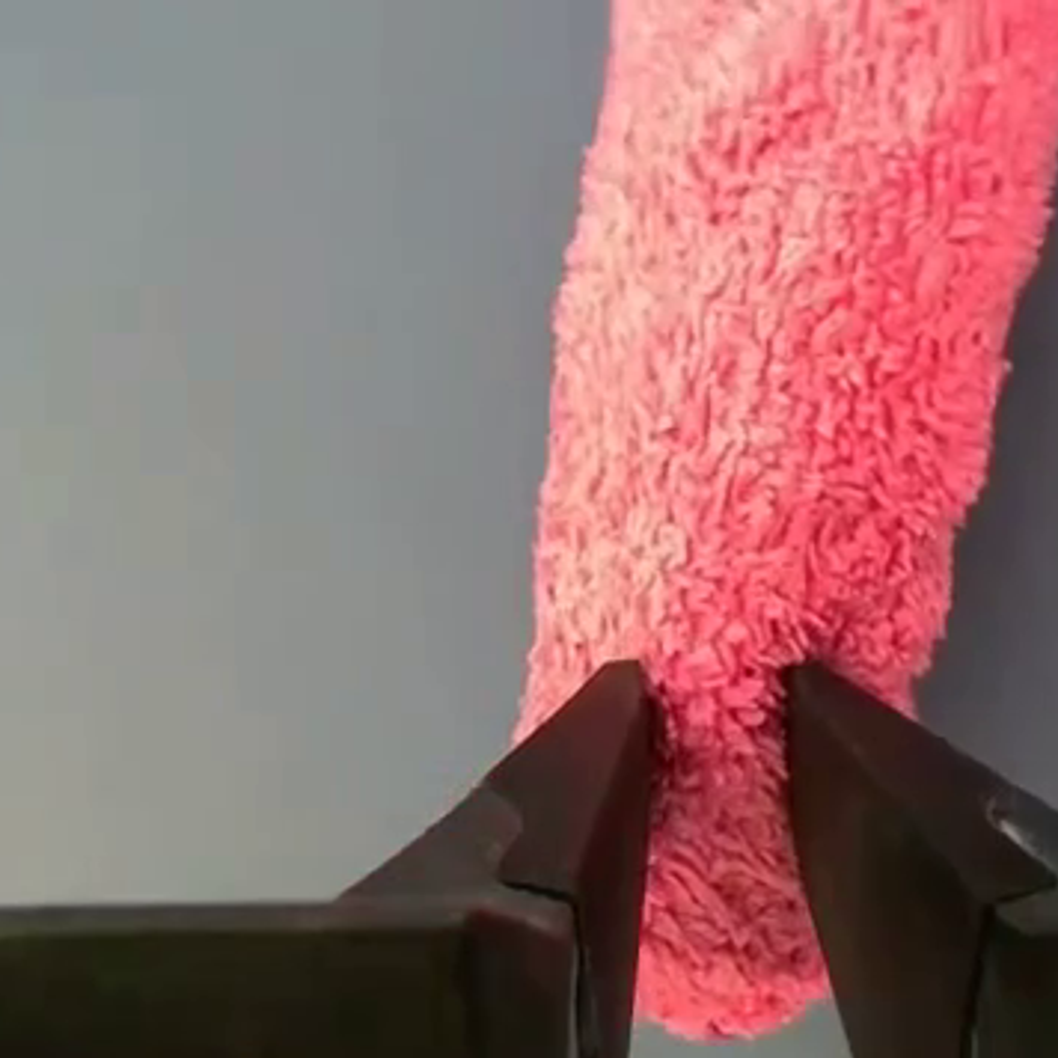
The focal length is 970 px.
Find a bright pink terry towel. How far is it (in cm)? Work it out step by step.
Location: (780, 447)
Opposite edges: (549, 451), (956, 533)
Size in pixels = √((956 − 549)² + (533 − 451)²) = 415 px
Actual size ≈ 4.7 cm
Depth = focal length × actual size ÷ size in pixels = 970 × 4.7 ÷ 415 = 11.0 cm
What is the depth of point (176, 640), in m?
0.298
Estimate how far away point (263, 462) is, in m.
0.266
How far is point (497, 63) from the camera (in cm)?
20.8
